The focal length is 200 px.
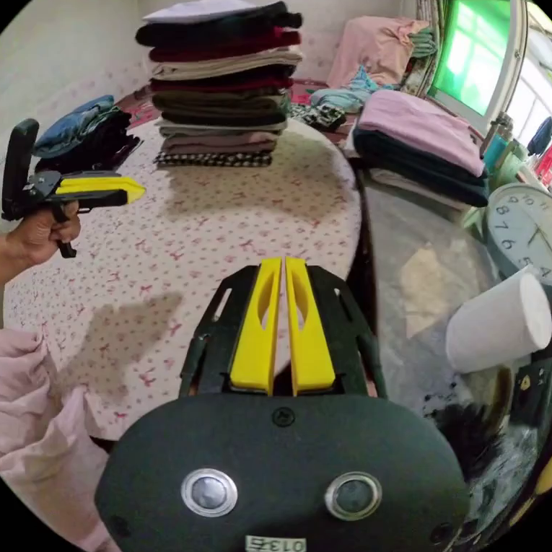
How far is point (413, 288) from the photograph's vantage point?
0.965ft

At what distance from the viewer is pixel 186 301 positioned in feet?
1.04

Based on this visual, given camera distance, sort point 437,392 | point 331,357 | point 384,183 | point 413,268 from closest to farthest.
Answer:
point 331,357
point 437,392
point 413,268
point 384,183

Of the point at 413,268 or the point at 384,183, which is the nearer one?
the point at 413,268

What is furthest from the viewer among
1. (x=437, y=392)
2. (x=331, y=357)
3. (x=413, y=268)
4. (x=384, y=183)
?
(x=384, y=183)

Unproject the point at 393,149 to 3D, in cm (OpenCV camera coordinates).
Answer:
(25.5, -27.0, 33.8)

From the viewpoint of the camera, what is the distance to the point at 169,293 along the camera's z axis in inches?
12.74

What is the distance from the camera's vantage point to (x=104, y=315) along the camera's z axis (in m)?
0.29

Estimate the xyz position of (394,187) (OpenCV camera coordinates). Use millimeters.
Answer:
(293, -215, 418)

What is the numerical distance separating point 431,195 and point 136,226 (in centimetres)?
72.2

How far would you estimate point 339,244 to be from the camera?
1.229 ft

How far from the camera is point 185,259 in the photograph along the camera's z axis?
358mm

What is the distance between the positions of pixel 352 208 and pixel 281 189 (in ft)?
0.57

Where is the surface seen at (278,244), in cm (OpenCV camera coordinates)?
(0.4, -5.8, 37.3)

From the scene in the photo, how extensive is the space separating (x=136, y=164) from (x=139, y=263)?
1.481ft

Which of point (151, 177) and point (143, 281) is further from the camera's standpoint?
point (151, 177)

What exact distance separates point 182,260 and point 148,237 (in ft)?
0.37

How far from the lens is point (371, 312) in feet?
0.96

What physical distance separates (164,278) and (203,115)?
0.40 m

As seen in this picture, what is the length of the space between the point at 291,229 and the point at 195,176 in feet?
1.05

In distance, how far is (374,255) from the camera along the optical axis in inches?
12.81

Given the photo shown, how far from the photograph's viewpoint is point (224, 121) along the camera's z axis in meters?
0.41
